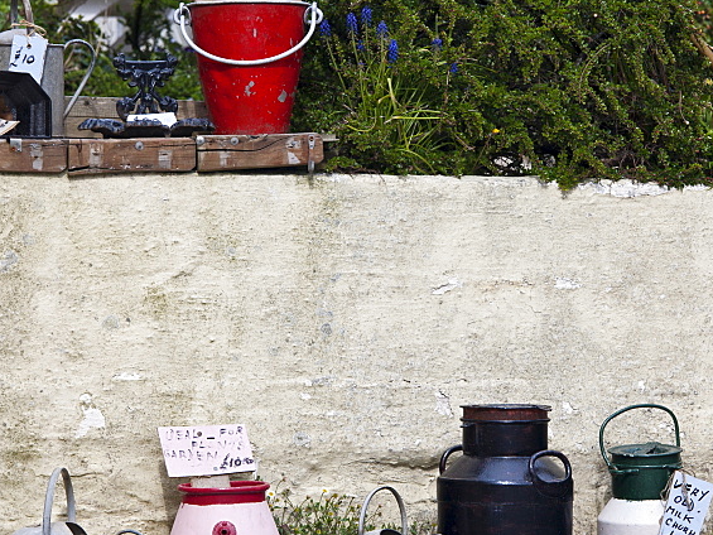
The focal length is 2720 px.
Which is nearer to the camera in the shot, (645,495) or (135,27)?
(645,495)

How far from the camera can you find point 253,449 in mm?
9530

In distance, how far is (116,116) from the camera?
11326mm

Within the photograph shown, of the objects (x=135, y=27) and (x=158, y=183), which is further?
(x=135, y=27)

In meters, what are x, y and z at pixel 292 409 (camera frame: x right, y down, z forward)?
(-0.23, 0.50, 9.58)

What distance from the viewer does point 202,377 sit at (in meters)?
9.49

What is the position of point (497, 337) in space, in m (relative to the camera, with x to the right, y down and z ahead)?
(0.51, 0.25, 9.86)

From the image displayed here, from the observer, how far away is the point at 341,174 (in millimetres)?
9757

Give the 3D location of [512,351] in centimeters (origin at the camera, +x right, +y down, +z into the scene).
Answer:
(57, 30, 987)

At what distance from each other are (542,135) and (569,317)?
2.48ft

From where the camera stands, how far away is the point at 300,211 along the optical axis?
9.67 meters

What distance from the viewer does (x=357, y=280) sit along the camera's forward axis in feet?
31.8

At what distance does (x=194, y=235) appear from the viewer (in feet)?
31.3

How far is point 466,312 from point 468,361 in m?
0.18

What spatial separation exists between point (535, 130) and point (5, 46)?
222cm

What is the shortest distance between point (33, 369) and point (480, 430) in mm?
1536

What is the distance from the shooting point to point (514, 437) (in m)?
9.17

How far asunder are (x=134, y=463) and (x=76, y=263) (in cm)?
72

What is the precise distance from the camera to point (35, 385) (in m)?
9.28

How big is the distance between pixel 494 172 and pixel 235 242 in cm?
113
